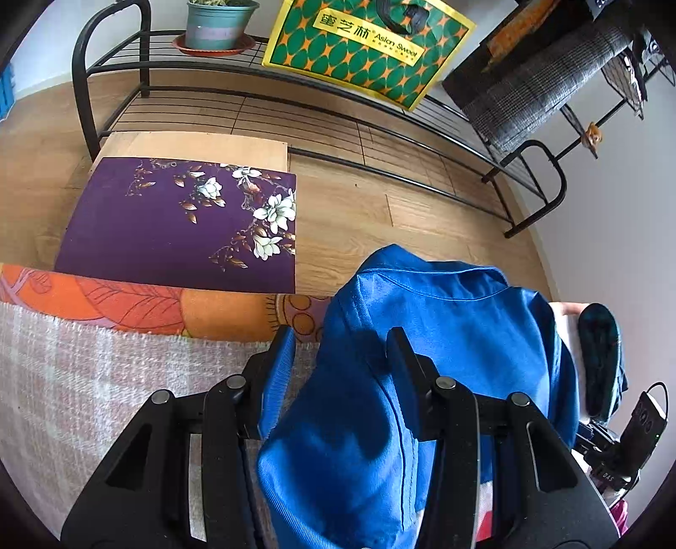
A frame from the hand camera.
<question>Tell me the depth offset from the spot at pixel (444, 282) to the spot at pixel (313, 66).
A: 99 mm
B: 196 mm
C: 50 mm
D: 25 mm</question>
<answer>B</answer>
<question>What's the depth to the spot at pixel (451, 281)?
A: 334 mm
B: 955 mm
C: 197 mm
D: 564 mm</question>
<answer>C</answer>
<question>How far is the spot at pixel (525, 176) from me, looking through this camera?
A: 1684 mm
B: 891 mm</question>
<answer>B</answer>
